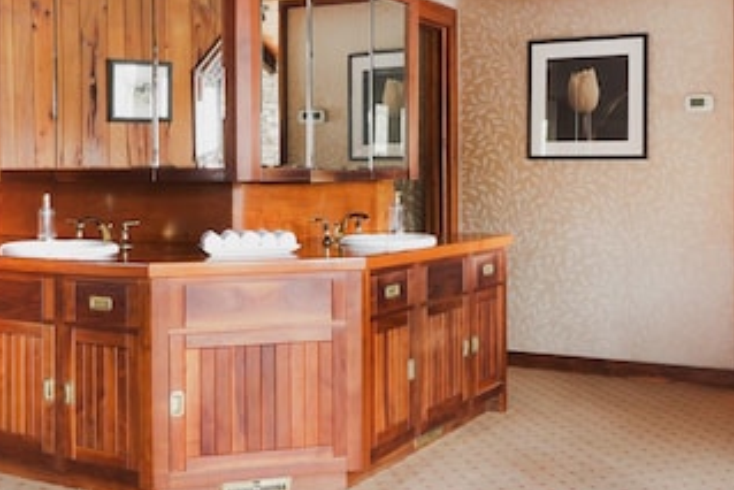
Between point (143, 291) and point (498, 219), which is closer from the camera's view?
point (143, 291)

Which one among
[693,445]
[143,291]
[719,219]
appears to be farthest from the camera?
[719,219]

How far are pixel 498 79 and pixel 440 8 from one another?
569 millimetres

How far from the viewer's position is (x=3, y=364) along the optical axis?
3.72 metres

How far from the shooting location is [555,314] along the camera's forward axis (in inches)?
217

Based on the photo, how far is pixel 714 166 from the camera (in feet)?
16.3

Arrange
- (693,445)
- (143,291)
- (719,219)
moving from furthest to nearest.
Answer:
(719,219) → (693,445) → (143,291)

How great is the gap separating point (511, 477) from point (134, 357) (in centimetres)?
150

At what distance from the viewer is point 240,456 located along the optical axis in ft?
11.1

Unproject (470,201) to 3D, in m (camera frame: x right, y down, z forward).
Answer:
(0.66, -0.28, 5.79)

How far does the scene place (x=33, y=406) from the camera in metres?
3.65

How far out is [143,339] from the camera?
10.9 ft

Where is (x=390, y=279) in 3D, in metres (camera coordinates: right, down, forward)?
(0.09, 0.13, 3.64)

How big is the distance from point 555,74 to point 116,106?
264 centimetres

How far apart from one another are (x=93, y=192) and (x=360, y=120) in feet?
4.28

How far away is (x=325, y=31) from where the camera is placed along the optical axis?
13.9ft

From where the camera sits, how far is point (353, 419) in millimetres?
3478

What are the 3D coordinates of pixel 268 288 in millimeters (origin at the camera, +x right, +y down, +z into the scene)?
(-356, 154, 3374)

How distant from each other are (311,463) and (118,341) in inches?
32.8

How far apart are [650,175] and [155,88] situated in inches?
111

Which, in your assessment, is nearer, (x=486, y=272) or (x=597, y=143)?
(x=486, y=272)

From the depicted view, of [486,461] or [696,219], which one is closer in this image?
[486,461]

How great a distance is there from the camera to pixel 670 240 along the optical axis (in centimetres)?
512
